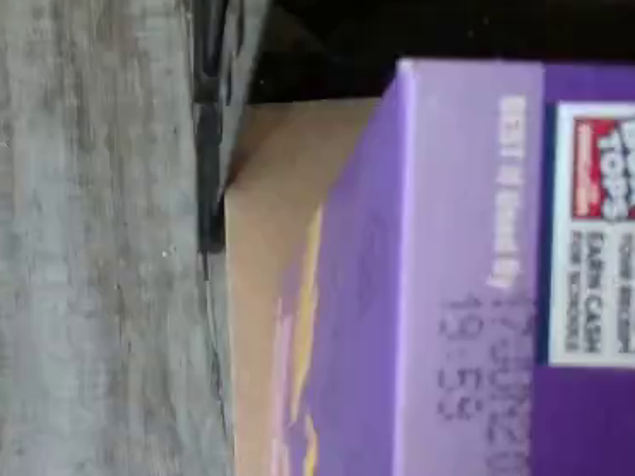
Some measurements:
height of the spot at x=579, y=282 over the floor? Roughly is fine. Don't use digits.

twenty-seven centimetres

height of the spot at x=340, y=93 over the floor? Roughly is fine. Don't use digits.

eight centimetres

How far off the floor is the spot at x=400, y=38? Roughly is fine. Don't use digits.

thirteen centimetres

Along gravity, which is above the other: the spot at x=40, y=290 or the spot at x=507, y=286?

the spot at x=507, y=286

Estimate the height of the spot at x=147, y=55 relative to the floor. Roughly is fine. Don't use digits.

zero centimetres

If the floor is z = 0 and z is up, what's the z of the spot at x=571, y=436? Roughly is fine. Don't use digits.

twenty-seven centimetres

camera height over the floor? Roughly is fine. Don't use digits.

thirty-seven centimetres

